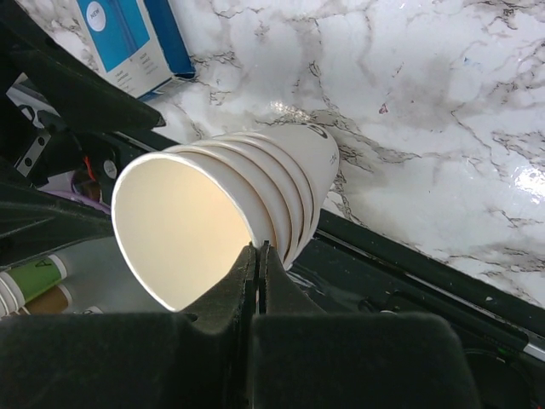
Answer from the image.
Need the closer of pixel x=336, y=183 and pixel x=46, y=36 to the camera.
pixel x=46, y=36

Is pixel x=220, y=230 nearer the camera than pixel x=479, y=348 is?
yes

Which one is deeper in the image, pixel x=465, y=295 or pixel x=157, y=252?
pixel x=465, y=295

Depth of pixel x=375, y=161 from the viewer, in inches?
11.4 inches

